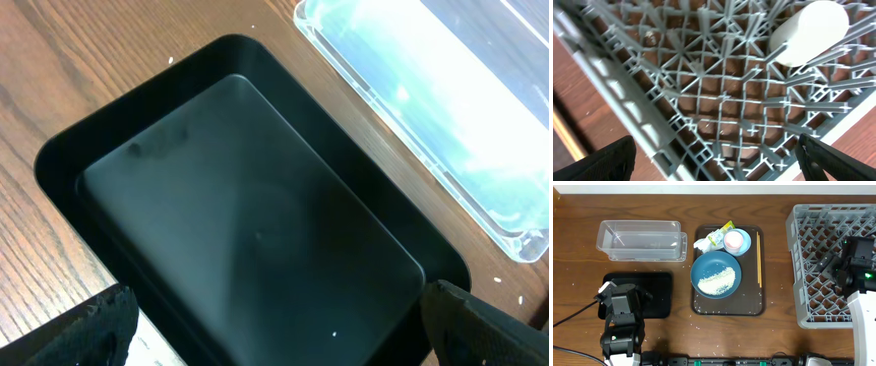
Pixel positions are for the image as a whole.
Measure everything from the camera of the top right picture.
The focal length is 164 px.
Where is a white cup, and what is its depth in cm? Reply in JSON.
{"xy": [810, 32], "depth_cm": 19.2}
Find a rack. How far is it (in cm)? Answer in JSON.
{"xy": [720, 95], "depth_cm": 28.3}
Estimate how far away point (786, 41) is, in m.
0.209
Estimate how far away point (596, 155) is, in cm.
7.1
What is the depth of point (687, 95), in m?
0.278
